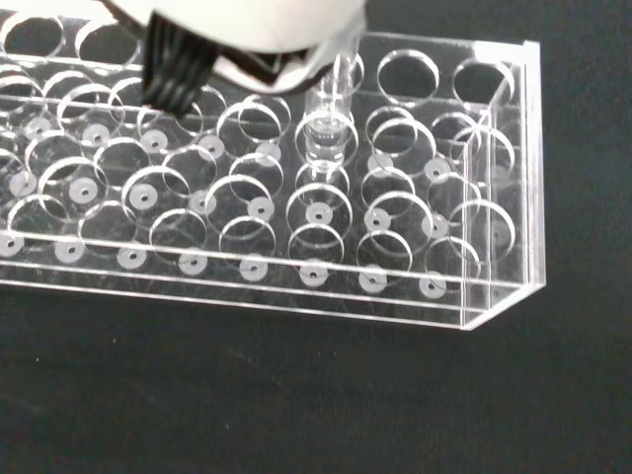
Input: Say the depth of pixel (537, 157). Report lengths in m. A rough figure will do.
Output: I'd say 0.18 meters.
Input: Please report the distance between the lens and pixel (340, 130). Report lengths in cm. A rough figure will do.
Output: Roughly 22 centimeters from the viewpoint.
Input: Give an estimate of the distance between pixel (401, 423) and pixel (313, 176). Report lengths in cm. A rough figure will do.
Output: 11 centimeters or so.
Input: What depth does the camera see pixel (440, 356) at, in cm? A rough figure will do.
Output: Roughly 24 centimeters from the viewpoint.
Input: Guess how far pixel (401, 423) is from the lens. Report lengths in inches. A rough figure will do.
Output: It's about 9 inches away.
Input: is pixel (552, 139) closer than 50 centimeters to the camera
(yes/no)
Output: Yes
